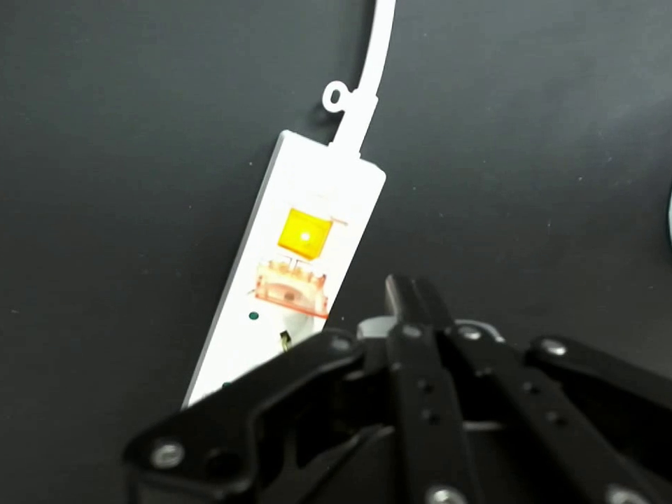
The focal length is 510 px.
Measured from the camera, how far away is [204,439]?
88 millimetres

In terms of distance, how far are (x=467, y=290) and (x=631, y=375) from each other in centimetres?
18.8

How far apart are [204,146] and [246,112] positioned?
0.027m

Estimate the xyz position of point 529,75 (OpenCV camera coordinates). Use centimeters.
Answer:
(9.9, -9.0, 26.7)

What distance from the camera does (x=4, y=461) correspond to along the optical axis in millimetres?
284

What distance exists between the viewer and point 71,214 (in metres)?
0.250

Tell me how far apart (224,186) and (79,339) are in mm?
114

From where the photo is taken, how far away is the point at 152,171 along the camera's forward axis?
25.0 centimetres

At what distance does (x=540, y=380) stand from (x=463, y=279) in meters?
0.198

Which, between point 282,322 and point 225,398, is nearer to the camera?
point 225,398

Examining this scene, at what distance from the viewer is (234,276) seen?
23.9 cm

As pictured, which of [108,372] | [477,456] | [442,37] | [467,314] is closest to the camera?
[477,456]

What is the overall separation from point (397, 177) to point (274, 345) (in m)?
0.108

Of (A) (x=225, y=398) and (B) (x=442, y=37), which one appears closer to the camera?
(A) (x=225, y=398)

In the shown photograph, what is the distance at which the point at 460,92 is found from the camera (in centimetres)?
26.4

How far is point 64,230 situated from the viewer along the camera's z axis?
0.827ft

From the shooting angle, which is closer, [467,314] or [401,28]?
[401,28]

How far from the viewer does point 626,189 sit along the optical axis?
296 mm

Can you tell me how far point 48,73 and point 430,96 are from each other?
7.14 inches

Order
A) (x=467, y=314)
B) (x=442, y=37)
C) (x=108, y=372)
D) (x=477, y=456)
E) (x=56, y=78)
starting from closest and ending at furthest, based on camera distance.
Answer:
(x=477, y=456) → (x=56, y=78) → (x=442, y=37) → (x=108, y=372) → (x=467, y=314)

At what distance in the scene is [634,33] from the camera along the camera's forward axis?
0.269m

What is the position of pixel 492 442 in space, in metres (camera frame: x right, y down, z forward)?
(0.028, 0.034, 0.093)

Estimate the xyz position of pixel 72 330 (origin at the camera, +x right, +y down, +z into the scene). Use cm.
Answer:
(-14.0, 4.1, 26.8)
